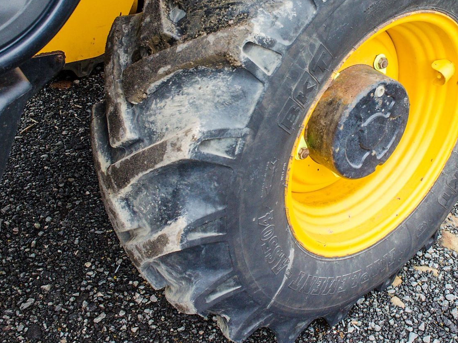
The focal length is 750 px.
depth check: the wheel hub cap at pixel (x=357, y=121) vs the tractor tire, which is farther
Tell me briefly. The farther one is the wheel hub cap.
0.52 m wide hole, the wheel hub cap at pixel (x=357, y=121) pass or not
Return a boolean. true
